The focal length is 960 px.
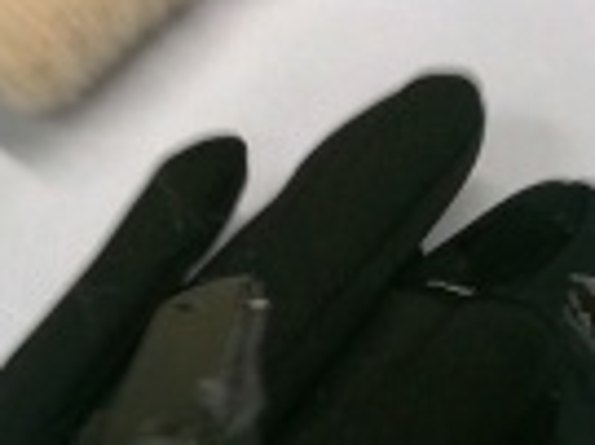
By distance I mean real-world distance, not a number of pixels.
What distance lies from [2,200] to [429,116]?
87 millimetres

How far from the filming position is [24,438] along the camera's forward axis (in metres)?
0.16

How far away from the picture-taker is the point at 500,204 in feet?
0.54

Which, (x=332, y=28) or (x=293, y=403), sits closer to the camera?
(x=293, y=403)

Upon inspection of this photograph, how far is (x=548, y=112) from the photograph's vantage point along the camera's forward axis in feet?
0.58

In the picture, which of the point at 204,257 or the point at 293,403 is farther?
the point at 204,257

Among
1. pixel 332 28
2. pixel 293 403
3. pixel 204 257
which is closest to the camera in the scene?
pixel 293 403

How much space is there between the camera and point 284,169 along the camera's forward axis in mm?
183

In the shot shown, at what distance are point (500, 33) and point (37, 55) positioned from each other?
3.48 inches

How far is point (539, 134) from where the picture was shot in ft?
0.57

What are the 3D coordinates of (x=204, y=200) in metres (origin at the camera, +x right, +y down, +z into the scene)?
(-0.016, -0.004, 0.174)

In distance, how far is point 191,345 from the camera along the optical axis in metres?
0.09

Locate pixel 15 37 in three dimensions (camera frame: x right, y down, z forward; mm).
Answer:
(-52, -34, 182)

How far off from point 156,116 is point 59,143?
0.02 m

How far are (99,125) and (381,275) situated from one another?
0.08m

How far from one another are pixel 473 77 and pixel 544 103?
0.59 inches

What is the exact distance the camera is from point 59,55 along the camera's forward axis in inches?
7.23

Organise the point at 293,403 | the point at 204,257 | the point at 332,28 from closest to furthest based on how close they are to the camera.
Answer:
the point at 293,403 < the point at 204,257 < the point at 332,28

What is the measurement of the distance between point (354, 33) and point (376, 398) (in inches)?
3.60

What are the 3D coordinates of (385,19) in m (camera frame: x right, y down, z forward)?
(0.018, -0.041, 0.199)

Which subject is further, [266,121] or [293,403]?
[266,121]

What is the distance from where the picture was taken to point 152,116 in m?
0.20

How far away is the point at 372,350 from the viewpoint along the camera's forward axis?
5.62 inches
